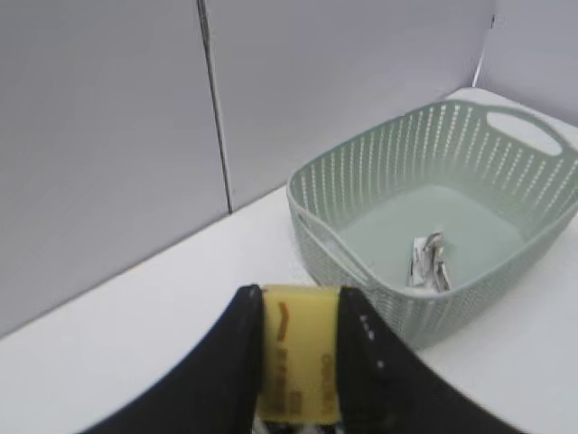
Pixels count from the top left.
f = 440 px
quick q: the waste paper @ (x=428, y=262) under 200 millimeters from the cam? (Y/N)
N
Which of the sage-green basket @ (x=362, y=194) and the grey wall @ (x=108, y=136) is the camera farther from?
The sage-green basket
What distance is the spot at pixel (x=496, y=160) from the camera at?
388 millimeters
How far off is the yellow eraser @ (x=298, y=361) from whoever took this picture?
108 millimeters
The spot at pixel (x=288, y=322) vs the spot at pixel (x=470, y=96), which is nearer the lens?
The spot at pixel (x=288, y=322)
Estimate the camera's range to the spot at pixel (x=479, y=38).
555 millimeters
